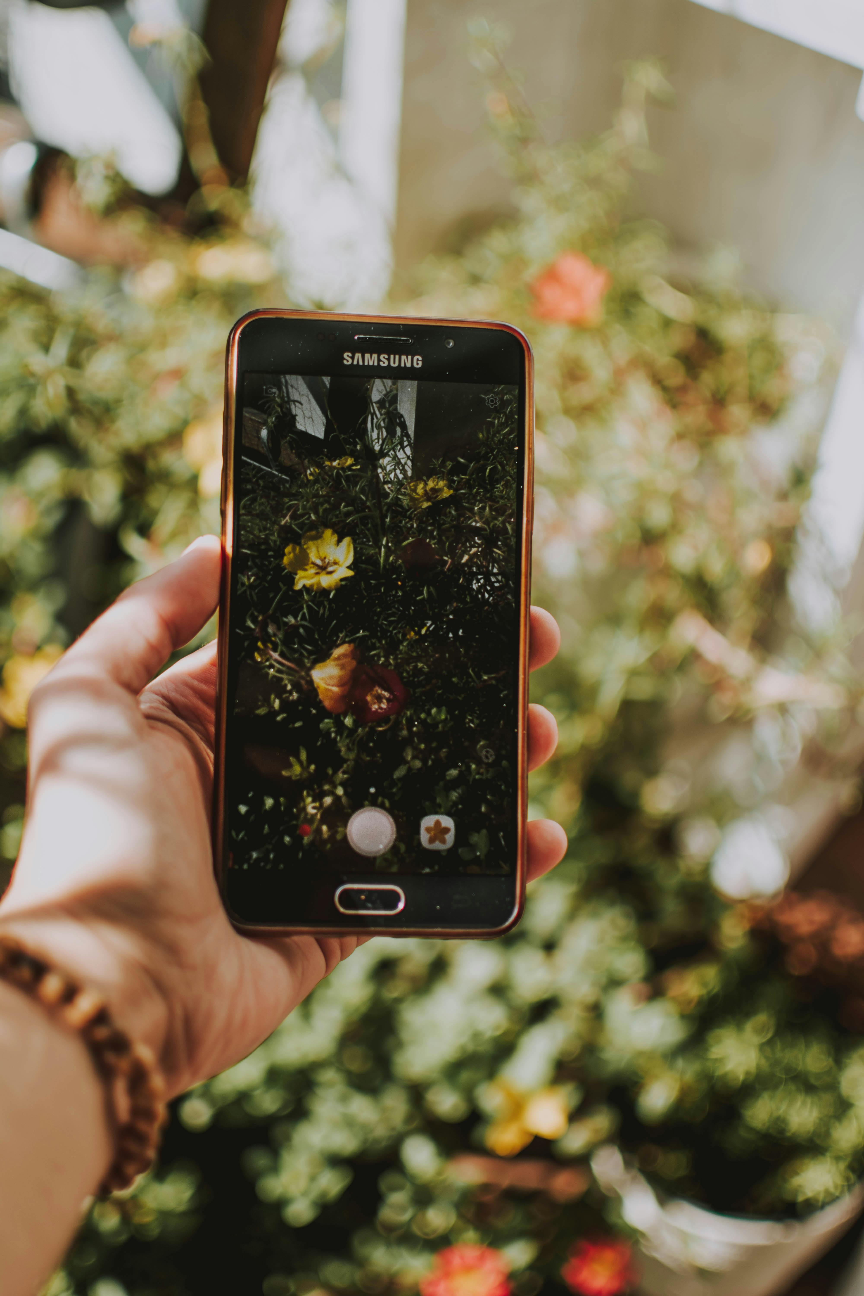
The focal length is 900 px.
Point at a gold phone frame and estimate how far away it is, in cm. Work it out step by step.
Location: (223, 630)
Opposite edges: (337, 314), (389, 931)
Size in pixels = √((389 - 337)² + (931 - 314)²) = 619 px
Physical size ≈ 15.0 cm
Distance = focal length · physical size / size in pixels = 900 · 15.0 / 619 = 21.8 cm
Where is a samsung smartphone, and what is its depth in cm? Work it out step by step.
Location: (375, 627)
Opposite edges: (369, 928), (380, 316)
Size in pixels = √((380 - 369)² + (928 - 316)²) = 612 px
Physical size ≈ 15.2 cm
Distance = focal length · physical size / size in pixels = 900 · 15.2 / 612 = 22.4 cm
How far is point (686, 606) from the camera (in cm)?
31.7
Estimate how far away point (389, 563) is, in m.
0.23
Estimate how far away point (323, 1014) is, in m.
0.32
